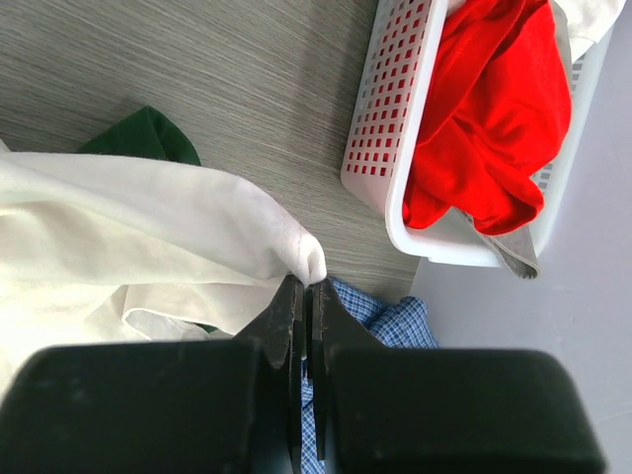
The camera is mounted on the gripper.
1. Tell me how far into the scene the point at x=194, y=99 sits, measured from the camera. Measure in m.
about 0.264 metres
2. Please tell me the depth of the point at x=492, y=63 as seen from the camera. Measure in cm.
about 26.0 centimetres
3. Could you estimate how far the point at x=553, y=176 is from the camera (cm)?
about 41.1 centimetres
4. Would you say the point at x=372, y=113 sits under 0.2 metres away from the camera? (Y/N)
N
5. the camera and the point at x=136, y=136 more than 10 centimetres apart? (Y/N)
Y
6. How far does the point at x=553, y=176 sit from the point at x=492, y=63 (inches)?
about 8.2 inches
